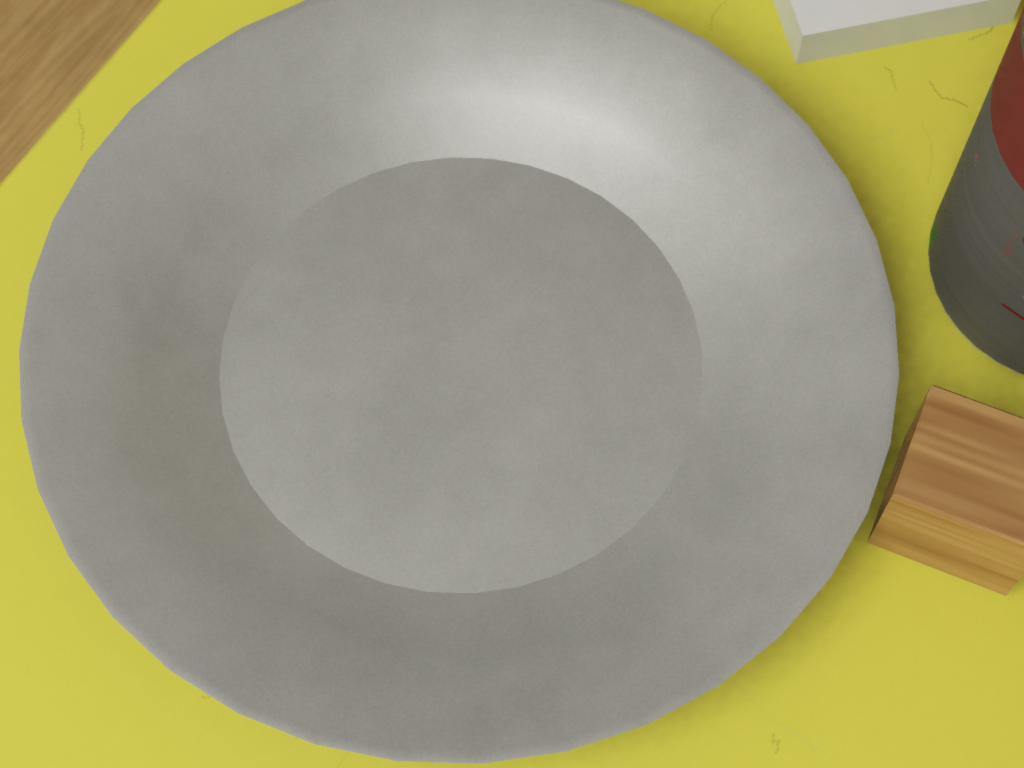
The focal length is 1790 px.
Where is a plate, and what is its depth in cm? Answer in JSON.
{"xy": [458, 372], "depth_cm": 48.0}
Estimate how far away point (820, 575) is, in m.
0.434
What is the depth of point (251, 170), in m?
0.499
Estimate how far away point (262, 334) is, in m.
0.484
